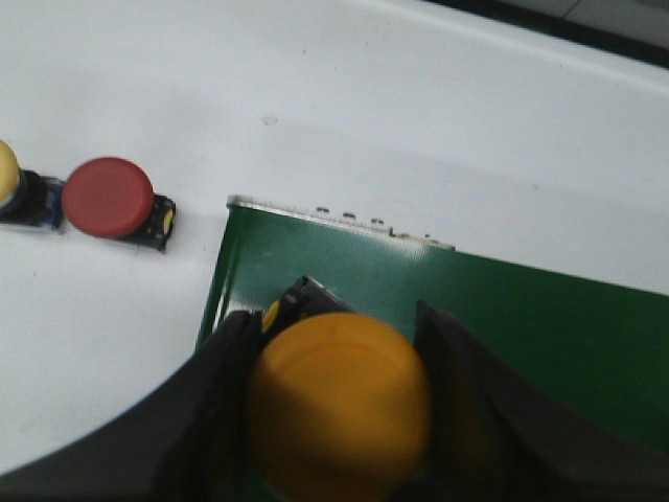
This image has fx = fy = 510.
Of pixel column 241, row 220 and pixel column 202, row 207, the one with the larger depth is pixel column 202, row 207.
